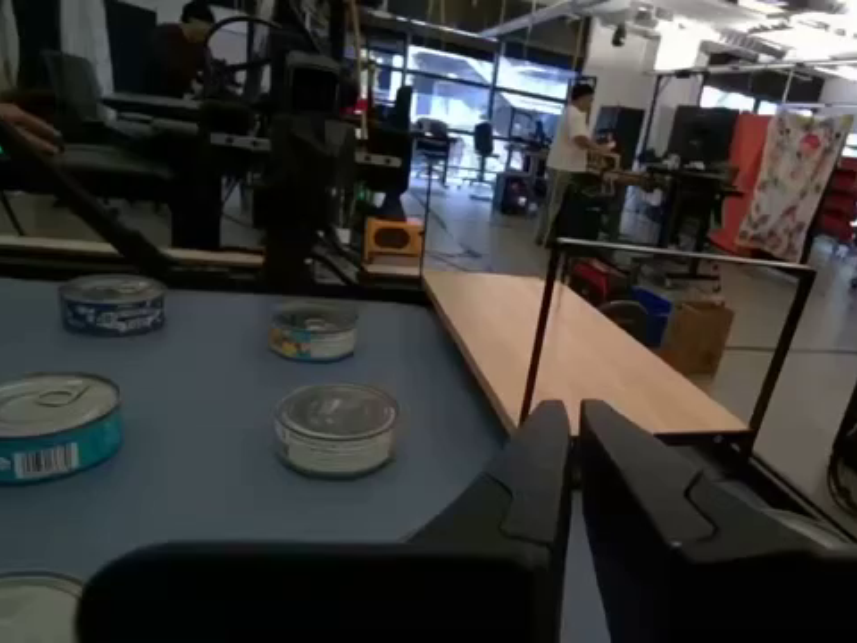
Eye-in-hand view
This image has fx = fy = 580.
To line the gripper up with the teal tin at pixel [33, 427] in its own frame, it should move 28.8 centimetres to the left and 11.5 centimetres down.
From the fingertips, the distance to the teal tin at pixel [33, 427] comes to 36.5 centimetres.
